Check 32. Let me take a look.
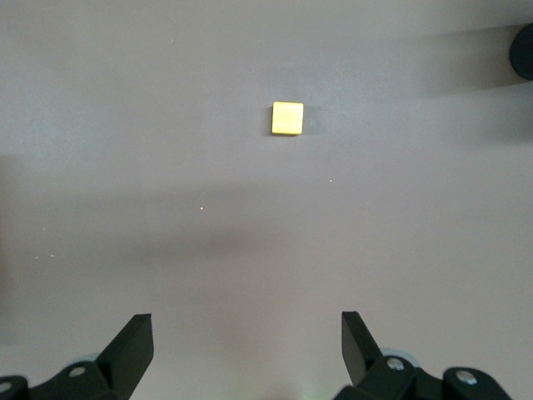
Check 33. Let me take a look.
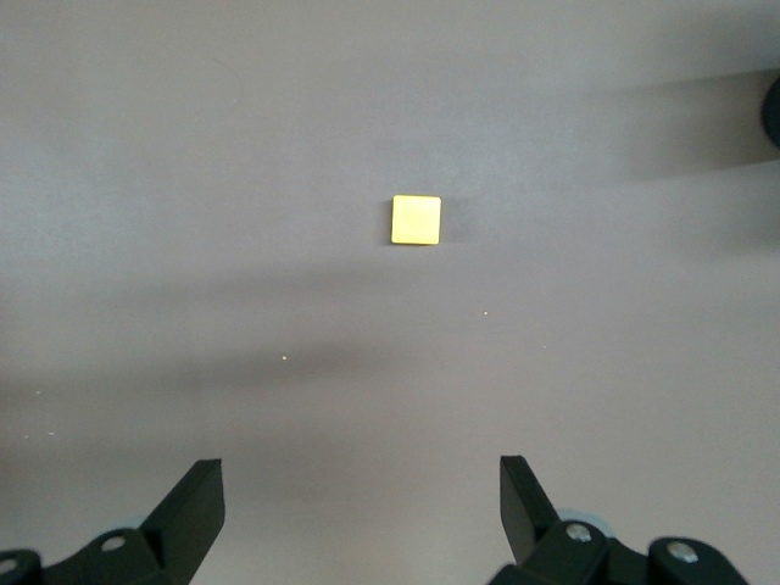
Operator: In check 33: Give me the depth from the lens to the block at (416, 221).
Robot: From the look of it, the block at (416, 221) is 50.1 centimetres from the camera.
